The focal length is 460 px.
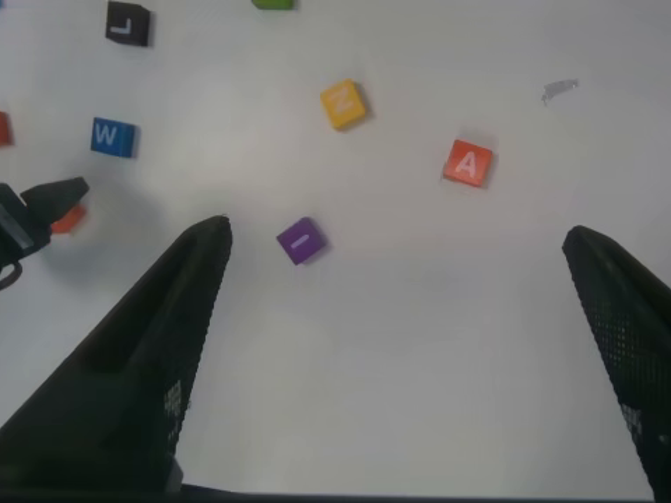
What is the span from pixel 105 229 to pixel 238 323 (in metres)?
0.152

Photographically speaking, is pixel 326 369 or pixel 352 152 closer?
pixel 352 152

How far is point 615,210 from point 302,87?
27.0 cm

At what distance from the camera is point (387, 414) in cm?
40.0

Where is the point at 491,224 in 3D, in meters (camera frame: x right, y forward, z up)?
(0.127, 0.362, 0.022)

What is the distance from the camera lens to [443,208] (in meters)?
0.368

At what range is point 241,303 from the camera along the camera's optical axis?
41.4 cm

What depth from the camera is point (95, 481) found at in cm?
7.0

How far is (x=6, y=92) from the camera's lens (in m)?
0.434

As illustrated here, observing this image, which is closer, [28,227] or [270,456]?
[28,227]

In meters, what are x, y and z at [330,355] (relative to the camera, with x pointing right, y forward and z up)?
(-0.004, 0.403, -0.092)

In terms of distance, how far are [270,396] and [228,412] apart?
46 mm

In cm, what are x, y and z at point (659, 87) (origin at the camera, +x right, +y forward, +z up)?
(24.3, 32.5, 12.3)

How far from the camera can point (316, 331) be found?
40.3 cm

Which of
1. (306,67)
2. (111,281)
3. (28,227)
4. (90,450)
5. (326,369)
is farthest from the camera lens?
(111,281)

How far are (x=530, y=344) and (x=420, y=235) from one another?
0.129m

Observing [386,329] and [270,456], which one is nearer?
[386,329]

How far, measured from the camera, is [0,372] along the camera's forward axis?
474 mm

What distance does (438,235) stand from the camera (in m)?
0.372

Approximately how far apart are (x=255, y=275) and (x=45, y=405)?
0.330 metres

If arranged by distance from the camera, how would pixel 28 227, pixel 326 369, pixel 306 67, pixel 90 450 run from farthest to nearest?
pixel 326 369
pixel 306 67
pixel 28 227
pixel 90 450

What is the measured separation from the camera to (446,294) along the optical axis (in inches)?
14.82

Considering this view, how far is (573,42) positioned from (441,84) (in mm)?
103
